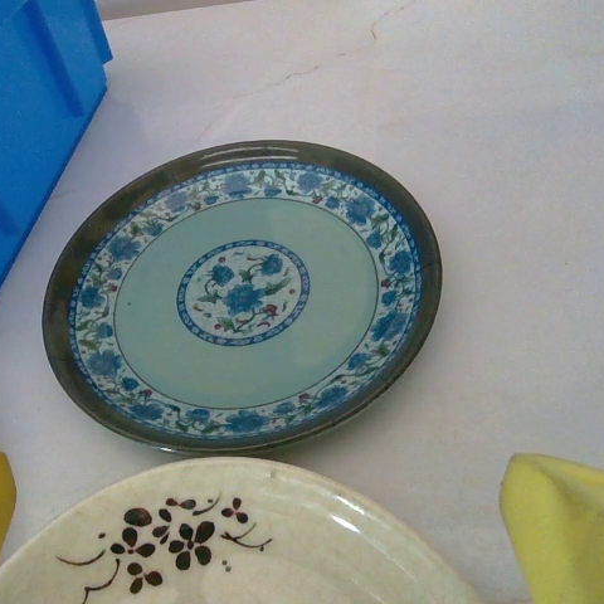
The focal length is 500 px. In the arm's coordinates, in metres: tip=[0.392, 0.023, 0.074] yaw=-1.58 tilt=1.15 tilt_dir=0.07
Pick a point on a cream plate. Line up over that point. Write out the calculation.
Cream plate: at (198, 531)
Going straight down, the gripper lands at: (286, 546)
Gap right in the picture ~ -0.025 m
Gap up in the picture ~ 0.004 m
Picture right, in the arm's axes = (cos(yaw), sin(yaw)) = (cos(-1.58), sin(-1.58)) = (-0.009, -1.000)
Picture up, in the arm's axes = (-sin(yaw), cos(yaw)) = (1.000, -0.009)
Move = gap right * picture right + gap up * picture up = -0.025 * (-0.009, -1.000) + 0.004 * (1.000, -0.009) = (0.004, 0.025) m
Goal = tip + move = (0.392, 0.023) + (0.004, 0.025) = (0.396, 0.048) m
Distance to move = sqrt(0.004**2 + 0.025**2) = 0.025 m
Lined up already (within 0.02 m)? 0.025 >= 0.02, so no
